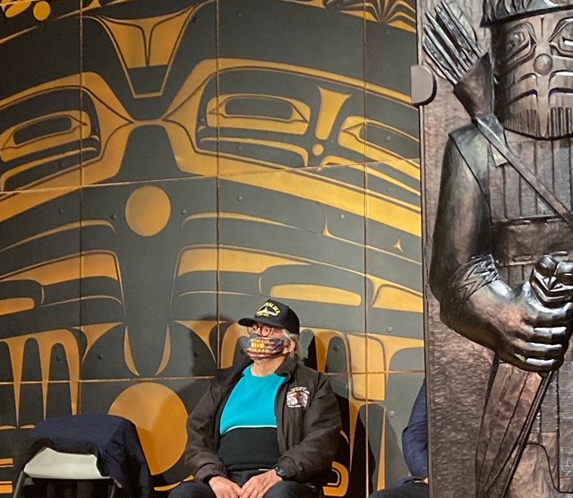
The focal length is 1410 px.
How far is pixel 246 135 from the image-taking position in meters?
6.40

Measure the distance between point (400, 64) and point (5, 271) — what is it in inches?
81.8

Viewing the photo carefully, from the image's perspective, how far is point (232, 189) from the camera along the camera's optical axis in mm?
6381

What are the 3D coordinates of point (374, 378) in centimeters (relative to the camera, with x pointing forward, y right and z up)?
(608, 38, -56)

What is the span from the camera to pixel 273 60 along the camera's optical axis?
6392mm

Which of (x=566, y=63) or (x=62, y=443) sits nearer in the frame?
(x=566, y=63)

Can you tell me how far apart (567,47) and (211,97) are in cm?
400

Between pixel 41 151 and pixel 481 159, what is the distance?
4299 mm

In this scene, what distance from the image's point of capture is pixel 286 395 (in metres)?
5.61

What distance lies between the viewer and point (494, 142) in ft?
8.62

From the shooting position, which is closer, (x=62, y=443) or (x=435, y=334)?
(x=435, y=334)

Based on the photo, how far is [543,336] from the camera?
99.9 inches

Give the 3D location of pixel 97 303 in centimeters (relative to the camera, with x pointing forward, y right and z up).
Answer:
(647, -88, -25)

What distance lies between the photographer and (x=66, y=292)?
6.53m

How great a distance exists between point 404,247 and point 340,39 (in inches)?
38.3

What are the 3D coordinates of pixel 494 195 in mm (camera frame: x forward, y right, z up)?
(2629, 379, 96)

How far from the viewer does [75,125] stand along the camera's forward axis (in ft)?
21.7

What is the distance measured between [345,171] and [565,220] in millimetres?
3688

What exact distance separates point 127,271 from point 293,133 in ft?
3.24

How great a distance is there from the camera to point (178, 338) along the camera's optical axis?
20.8 ft

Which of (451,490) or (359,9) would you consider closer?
(451,490)
